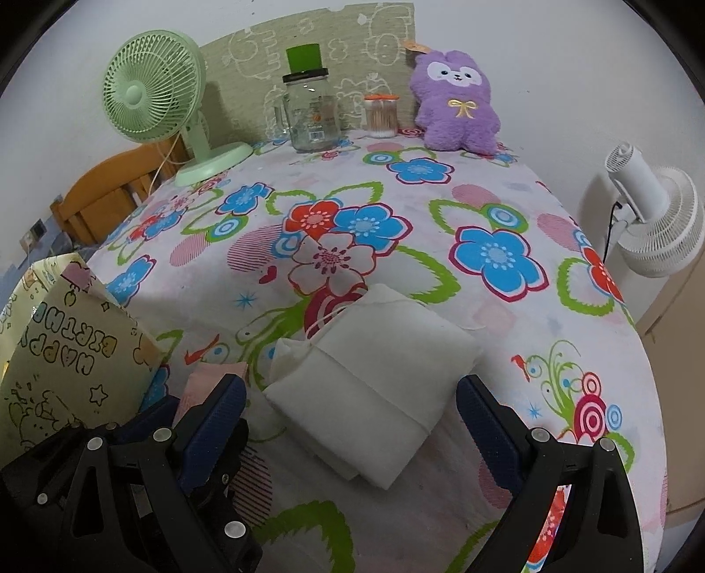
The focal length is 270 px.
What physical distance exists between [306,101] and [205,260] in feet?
0.946

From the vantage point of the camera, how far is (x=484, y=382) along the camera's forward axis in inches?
4.93

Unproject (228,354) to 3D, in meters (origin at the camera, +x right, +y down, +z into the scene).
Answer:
(-0.076, 0.033, 0.156)

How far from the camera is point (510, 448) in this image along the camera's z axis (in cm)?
6.2

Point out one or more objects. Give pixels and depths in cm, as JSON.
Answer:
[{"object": "white tablecloth", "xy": [507, 212], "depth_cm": 22.5}, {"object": "cream-white folded cloth", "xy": [379, 388], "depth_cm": 11.1}]

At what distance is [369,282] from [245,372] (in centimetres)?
9.7

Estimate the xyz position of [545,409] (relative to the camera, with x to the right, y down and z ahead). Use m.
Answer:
(0.103, 0.057, 0.108)

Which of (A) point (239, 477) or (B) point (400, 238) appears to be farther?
(B) point (400, 238)

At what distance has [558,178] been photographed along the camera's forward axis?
44.3cm

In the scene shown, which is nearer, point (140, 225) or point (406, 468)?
point (406, 468)

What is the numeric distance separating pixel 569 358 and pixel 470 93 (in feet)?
1.277

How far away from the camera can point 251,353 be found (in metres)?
0.154

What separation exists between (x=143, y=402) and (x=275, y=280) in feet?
0.435

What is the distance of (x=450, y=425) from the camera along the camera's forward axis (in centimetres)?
11.4

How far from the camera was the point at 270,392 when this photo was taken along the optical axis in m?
0.115

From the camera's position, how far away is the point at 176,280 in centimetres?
21.3

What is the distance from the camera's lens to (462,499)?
90 mm
